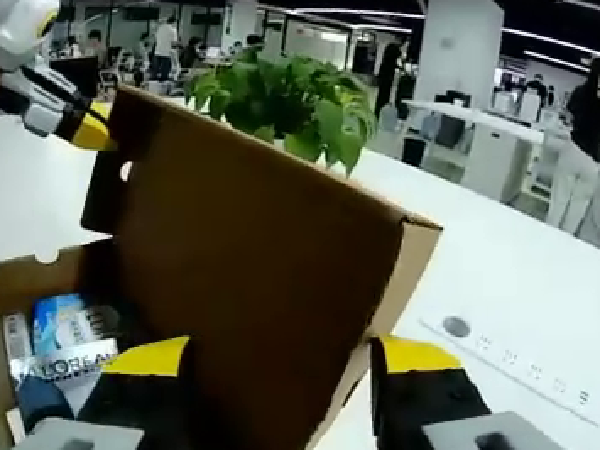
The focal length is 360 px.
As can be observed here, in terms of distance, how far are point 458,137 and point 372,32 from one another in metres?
2.592

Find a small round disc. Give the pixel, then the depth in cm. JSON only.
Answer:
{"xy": [457, 327], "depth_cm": 42.3}

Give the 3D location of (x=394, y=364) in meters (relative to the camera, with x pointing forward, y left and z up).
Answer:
(0.093, -0.027, -0.040)

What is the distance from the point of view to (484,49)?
4.543m

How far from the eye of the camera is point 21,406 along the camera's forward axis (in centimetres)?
16.7

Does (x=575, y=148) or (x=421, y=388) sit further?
(x=575, y=148)

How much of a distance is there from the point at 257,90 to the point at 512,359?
55.9cm

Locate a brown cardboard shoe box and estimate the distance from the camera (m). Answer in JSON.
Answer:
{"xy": [17, 285], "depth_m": 0.276}

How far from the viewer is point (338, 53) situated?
217.48 inches

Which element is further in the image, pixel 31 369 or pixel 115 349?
pixel 115 349

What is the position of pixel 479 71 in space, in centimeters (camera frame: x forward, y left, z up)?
(467.9, -283.9, 229.2)

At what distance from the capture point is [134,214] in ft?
1.002

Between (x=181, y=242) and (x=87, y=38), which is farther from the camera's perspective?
(x=87, y=38)

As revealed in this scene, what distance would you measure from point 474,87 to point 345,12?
2531 millimetres

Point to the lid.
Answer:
[245,276]

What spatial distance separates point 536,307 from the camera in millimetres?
466

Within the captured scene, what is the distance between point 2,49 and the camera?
0.177 metres

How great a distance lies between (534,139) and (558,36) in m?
3.712

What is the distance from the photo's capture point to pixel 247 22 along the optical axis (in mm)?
5504

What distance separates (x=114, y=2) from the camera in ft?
15.807
